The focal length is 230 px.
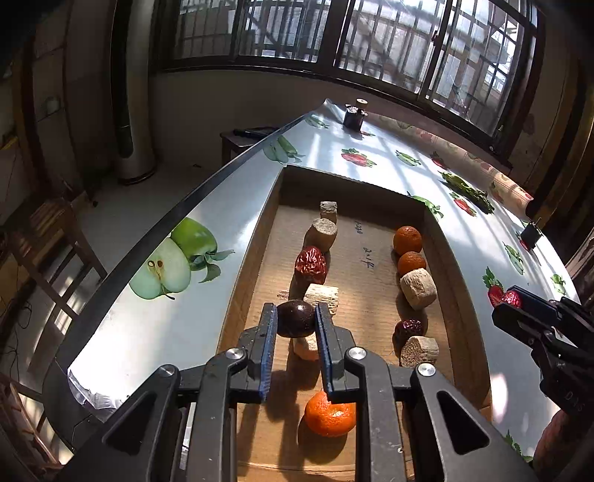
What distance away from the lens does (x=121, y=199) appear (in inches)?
51.09

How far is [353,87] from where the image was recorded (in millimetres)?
1011

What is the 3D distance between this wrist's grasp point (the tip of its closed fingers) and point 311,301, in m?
0.024

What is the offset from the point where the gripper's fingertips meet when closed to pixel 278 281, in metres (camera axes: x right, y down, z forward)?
(-0.014, -0.007, 0.062)

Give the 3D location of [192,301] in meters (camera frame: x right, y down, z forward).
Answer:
(-0.081, 0.040, 0.163)

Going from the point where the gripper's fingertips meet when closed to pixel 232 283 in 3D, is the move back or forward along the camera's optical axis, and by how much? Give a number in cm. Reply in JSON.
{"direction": "forward", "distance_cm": 5.5}

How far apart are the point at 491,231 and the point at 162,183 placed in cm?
188.3

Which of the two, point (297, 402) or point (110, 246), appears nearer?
point (297, 402)

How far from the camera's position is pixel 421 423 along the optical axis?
43mm

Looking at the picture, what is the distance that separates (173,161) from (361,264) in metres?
1.935

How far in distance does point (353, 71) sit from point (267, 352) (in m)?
1.540

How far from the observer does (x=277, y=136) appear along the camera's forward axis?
36.5cm

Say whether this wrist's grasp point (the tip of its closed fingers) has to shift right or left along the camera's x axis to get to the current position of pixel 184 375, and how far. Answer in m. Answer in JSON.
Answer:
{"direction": "left", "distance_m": 0.040}

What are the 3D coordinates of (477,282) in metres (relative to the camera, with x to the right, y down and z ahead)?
(0.254, 0.046, 0.242)

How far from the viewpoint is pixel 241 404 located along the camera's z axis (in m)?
0.120

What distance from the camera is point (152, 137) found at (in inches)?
58.12

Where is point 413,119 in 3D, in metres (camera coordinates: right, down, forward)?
(0.669, -0.743, 1.026)

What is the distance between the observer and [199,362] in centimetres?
13.3

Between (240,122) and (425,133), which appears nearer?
(425,133)

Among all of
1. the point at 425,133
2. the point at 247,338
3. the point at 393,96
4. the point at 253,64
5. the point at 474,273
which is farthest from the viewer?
the point at 253,64

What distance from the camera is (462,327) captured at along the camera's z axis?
0.166 meters

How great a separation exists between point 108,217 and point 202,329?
1.615 metres

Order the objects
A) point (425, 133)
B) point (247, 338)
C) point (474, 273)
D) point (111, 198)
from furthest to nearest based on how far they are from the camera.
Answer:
point (111, 198) > point (425, 133) > point (474, 273) > point (247, 338)

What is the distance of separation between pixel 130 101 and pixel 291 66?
3.645 feet

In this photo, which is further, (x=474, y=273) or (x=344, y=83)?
(x=344, y=83)

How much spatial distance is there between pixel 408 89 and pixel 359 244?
140.5cm

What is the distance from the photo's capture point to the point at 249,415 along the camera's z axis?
11.6 centimetres
